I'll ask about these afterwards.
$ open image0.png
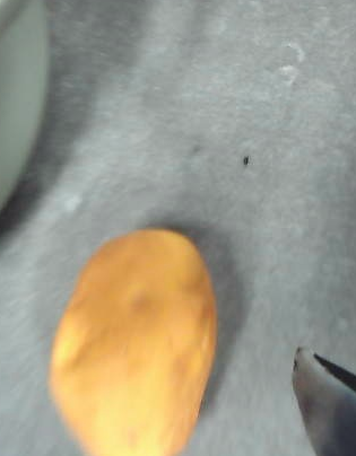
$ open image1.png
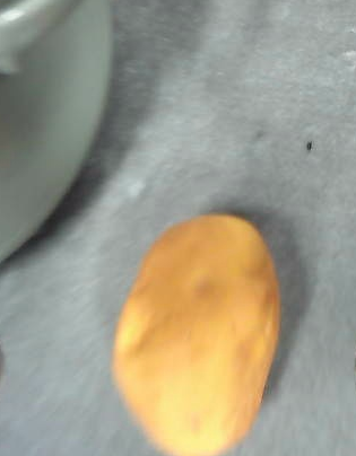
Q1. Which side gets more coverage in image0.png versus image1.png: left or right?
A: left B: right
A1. B

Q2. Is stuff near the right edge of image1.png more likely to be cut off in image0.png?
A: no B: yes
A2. A

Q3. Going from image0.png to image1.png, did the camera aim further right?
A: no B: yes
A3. A

